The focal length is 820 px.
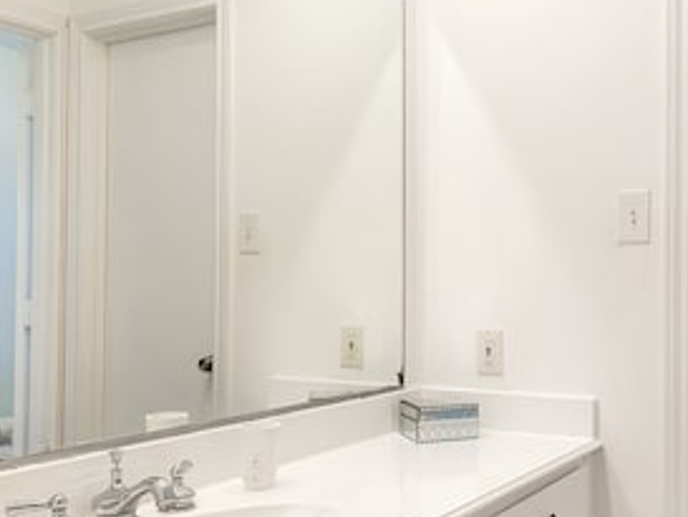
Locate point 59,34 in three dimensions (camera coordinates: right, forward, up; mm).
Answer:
(-427, 1401, 345)

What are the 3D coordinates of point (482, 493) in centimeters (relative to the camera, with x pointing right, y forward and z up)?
(24, 136, -40)

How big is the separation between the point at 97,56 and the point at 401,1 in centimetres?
91

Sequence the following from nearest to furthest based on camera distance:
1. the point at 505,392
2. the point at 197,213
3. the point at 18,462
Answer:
the point at 18,462, the point at 197,213, the point at 505,392

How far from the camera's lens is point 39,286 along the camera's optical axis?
1.36 meters

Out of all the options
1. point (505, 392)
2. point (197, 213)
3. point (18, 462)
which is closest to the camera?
point (18, 462)

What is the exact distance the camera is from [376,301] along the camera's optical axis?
6.58 feet

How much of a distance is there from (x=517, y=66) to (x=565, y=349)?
69 centimetres

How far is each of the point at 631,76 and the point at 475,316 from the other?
0.67m

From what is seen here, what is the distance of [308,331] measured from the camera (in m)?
1.84

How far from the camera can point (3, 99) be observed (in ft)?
4.39

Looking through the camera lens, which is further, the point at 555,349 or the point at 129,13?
the point at 555,349

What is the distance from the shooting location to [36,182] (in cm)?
137

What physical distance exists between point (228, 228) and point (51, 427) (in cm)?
50

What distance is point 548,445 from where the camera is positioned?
68.7 inches

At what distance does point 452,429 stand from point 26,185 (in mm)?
1001

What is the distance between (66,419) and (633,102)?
1.29 meters

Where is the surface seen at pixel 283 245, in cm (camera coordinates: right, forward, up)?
(-12, 180, 2)

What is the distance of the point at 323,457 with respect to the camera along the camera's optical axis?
1.74m

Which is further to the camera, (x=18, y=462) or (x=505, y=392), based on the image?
(x=505, y=392)

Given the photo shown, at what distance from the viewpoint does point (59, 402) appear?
4.48 ft

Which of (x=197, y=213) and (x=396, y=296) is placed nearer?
(x=197, y=213)

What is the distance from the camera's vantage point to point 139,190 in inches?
59.5
